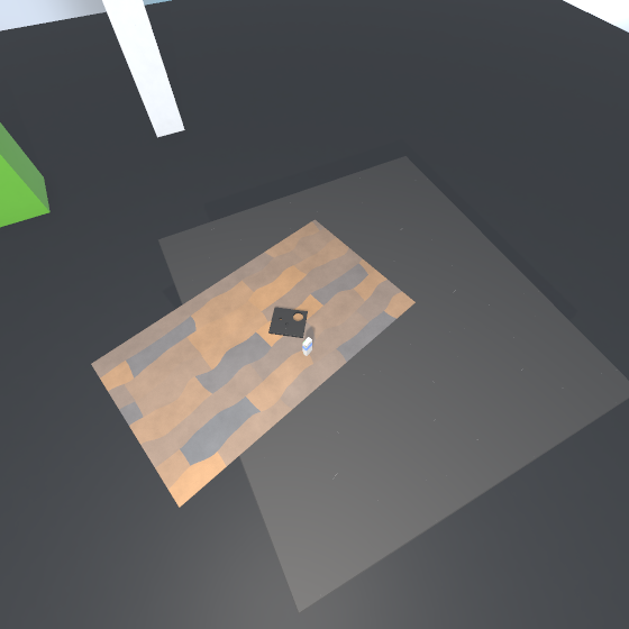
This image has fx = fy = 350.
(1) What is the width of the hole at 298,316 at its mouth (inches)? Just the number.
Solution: 1.0
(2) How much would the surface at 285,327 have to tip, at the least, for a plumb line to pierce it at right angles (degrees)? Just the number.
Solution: 0
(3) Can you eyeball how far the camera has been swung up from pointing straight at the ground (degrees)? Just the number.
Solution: 30
